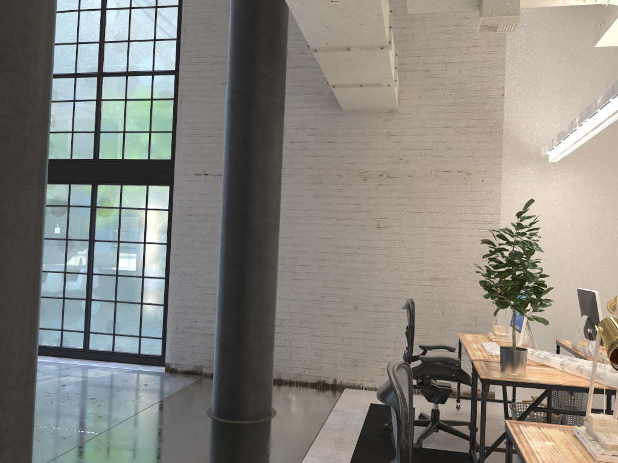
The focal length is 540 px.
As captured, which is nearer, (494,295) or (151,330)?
(494,295)

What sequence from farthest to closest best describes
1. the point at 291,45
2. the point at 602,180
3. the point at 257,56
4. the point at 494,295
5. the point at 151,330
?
the point at 151,330 > the point at 291,45 > the point at 602,180 > the point at 257,56 > the point at 494,295

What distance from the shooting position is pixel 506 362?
3.25m

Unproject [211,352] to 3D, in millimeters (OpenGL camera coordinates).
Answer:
(-1103, -1276, -6058)

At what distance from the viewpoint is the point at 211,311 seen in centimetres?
607

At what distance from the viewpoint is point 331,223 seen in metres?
5.82

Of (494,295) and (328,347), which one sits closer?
(494,295)

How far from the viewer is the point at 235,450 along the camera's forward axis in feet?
12.6

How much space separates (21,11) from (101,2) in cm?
592

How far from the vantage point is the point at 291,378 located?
5859 mm

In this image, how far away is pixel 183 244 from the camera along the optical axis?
617 cm

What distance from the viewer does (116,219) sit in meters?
6.71

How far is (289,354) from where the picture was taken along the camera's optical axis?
587 cm

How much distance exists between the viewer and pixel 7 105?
5.39 ft

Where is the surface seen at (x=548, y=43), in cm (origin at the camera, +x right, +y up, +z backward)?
(243, 199, -543)

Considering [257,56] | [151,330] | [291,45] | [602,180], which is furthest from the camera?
[151,330]

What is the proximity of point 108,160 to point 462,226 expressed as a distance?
4.35 m

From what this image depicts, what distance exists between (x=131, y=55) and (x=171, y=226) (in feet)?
7.42

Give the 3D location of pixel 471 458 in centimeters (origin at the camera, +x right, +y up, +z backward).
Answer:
(108, -147, -358)

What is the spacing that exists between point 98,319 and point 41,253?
5270mm

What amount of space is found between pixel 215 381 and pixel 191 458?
1.00m

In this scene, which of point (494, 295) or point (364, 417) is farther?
point (364, 417)

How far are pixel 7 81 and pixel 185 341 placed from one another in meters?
4.81
